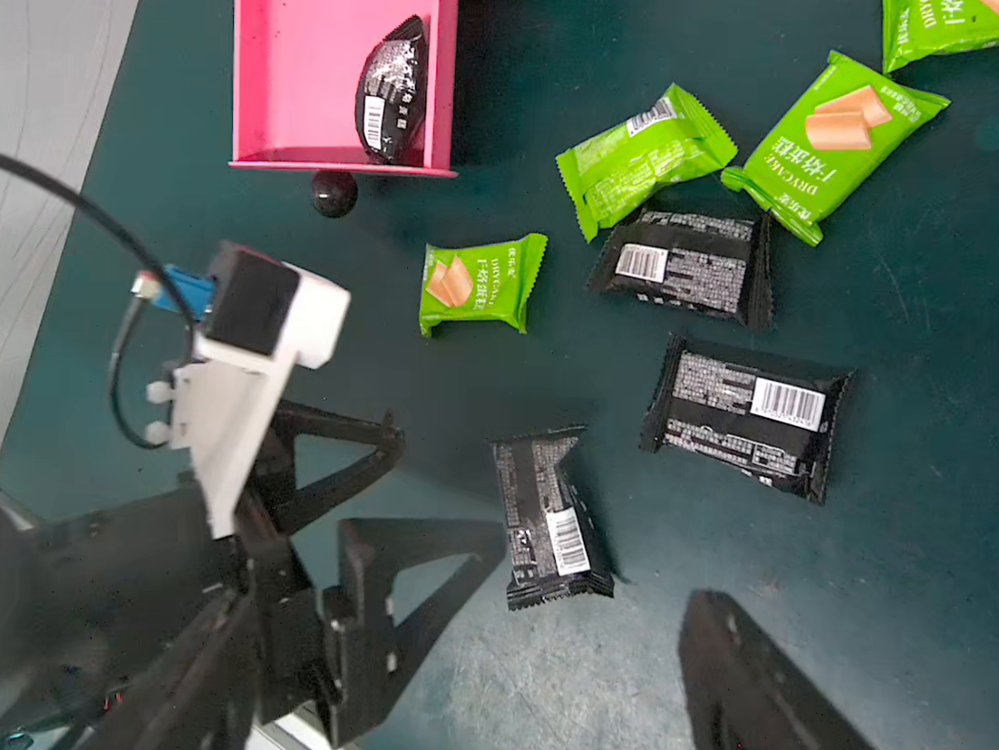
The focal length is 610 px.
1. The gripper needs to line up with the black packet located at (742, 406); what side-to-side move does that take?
My estimate is 5.1 inches to the right.
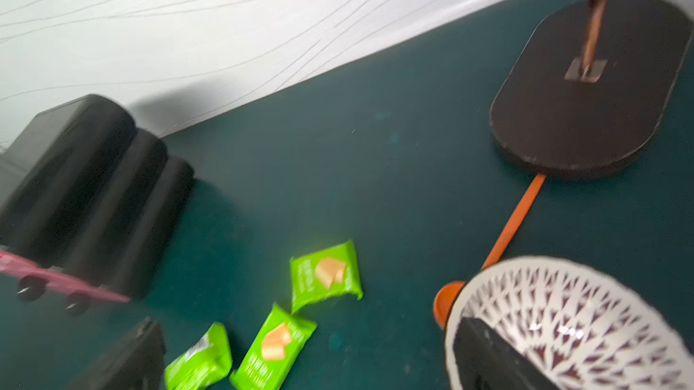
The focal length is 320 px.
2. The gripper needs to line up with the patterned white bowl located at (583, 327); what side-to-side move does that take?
My estimate is 7.1 inches to the right.
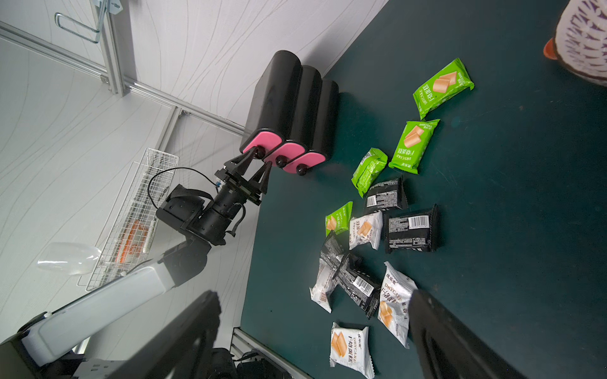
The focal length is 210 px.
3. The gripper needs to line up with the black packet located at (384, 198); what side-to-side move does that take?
My estimate is 4.4 inches to the right.
